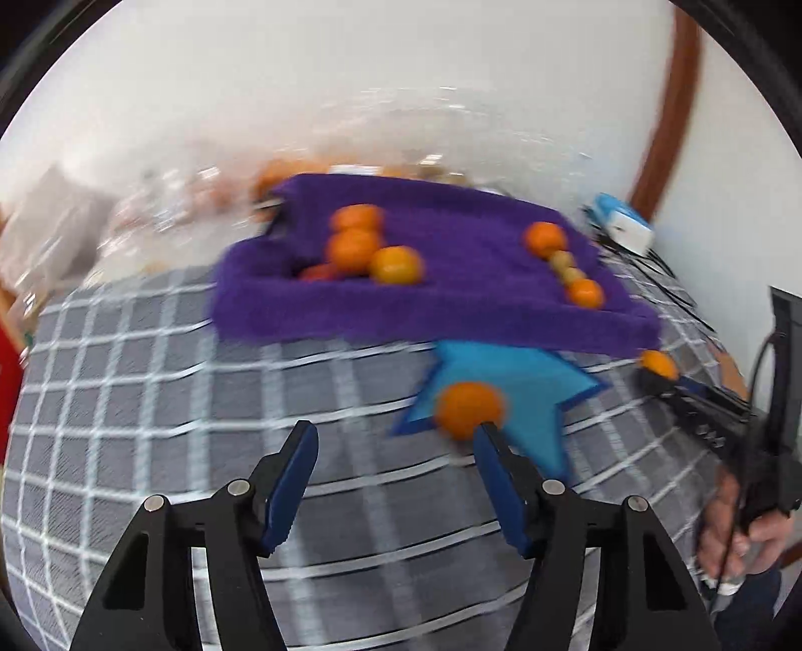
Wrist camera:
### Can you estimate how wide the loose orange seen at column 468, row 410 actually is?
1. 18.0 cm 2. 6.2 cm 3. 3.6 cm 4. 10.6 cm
3.

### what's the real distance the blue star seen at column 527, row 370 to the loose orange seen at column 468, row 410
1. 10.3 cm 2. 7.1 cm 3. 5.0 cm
2.

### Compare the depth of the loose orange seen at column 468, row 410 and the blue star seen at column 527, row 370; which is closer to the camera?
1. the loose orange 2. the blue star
1.

